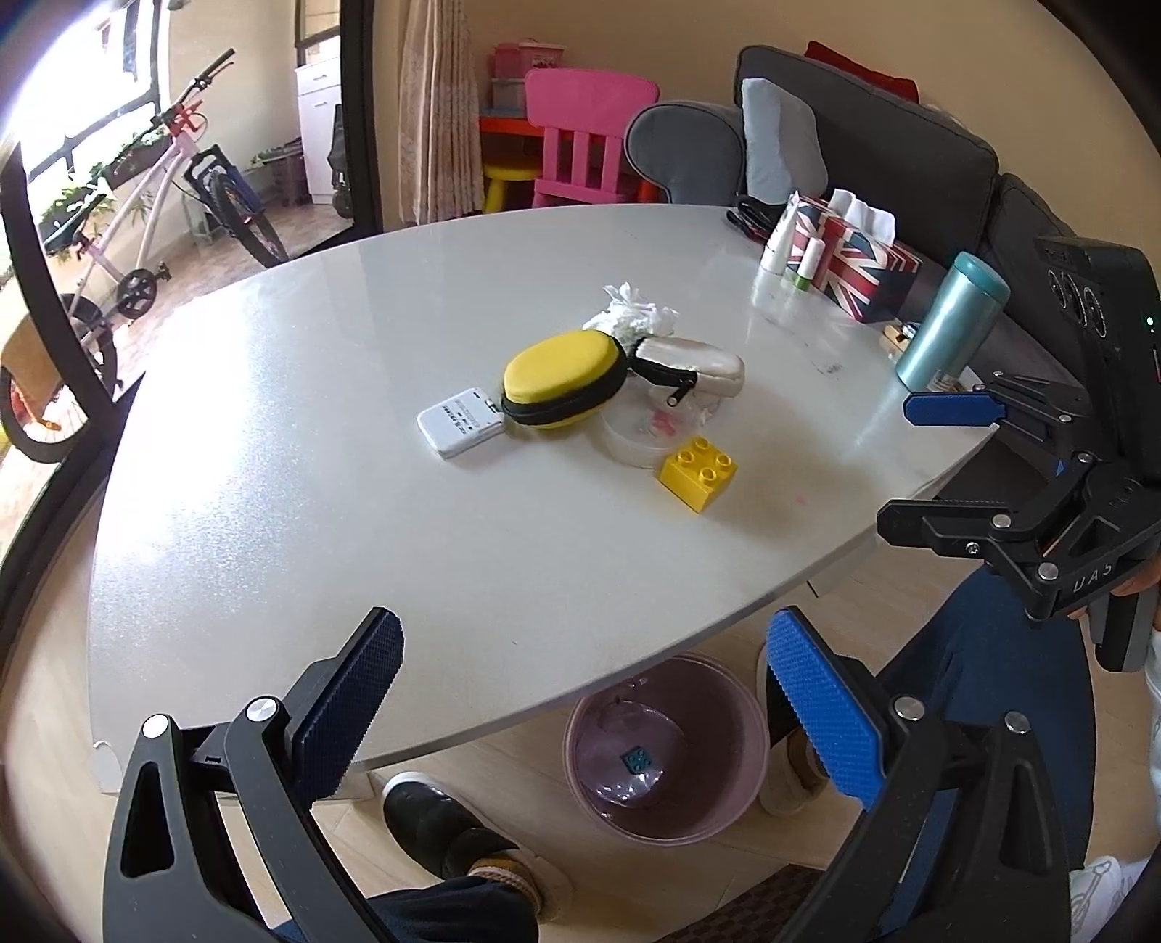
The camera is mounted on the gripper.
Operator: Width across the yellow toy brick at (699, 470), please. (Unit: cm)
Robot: 3.3 cm
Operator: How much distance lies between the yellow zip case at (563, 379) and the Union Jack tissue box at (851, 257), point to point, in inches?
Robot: 16.4 in
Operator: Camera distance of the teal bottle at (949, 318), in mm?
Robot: 290 mm
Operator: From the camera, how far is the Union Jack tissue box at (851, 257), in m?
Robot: 0.399 m
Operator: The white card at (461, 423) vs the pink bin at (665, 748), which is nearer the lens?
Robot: the white card
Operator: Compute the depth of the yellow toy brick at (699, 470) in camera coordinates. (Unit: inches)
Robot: 9.6 in
